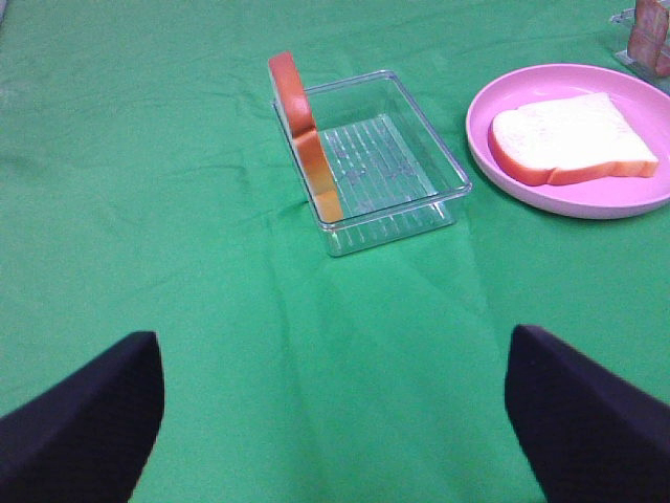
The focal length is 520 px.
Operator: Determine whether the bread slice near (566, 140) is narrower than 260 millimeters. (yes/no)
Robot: yes
